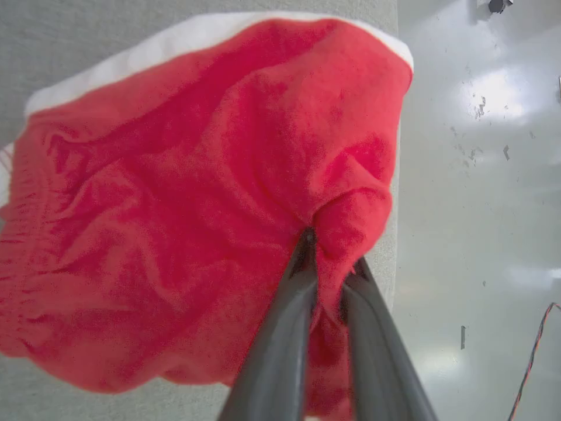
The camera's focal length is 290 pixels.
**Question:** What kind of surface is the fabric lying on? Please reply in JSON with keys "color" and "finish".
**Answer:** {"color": "grey", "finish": "matte"}

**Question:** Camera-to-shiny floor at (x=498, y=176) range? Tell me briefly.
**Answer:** 1050 mm, roughly.

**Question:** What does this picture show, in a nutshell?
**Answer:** It shows a gripper's dark fingers at a bunched-up red cloth on a grey surface, beside a shiny floor-like area.

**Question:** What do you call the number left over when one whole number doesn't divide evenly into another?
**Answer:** The remainder

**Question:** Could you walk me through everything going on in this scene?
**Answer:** A dark two-fingered gripper reaches in from the bottom and appears to be pinching a crumpled red cloth, with white material showing along its far edge. The cloth lies on a dull grey surface. To the right is a glossy, greenish-grey area with dark scuffs, light reflections and a thin red and black wire.

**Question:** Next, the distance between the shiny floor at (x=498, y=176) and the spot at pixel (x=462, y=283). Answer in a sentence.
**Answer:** It comes to 489 mm.

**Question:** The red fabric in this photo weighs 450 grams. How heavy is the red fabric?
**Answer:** The red fabric weighs 450 grams.

